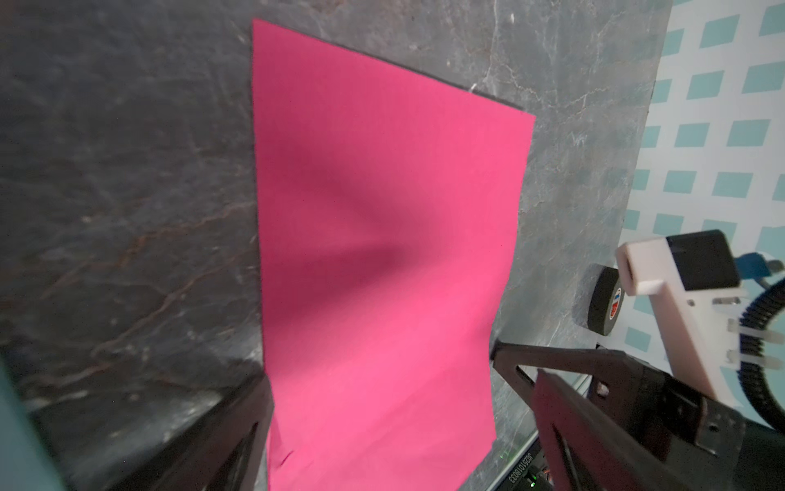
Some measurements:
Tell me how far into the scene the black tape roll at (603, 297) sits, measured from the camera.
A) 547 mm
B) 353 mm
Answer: B
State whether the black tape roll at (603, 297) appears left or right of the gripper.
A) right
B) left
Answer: A
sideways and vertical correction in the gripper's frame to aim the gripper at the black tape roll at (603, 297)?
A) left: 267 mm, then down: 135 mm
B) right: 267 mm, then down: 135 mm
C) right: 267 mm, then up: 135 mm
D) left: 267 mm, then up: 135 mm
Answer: B
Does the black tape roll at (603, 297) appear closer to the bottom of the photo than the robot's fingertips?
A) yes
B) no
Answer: B
